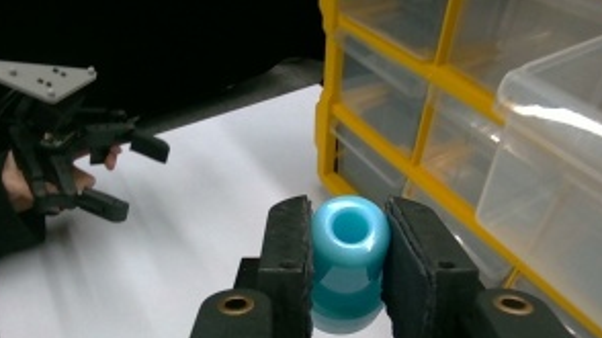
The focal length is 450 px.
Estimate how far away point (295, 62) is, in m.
1.96
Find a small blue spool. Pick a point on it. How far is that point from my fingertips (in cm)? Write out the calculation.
Where the fingertips would meet: pixel (343, 232), depth ~ 11.2 cm
Small blue spool: pixel (347, 263), depth ~ 9.2 cm
Ahead = object depth - fingertip depth = 9.2 - 11.2 = -2.0 cm
Right of the fingertips ~ -0.1 cm
Down from the fingertips ~ 0.5 cm
Distance = sqrt(ahead**2 + right**2 + down**2) = sqrt((-2.0)**2 + (-0.1)**2 + 0.5**2) = 2.1 cm
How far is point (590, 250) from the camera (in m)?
0.17
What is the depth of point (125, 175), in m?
0.56
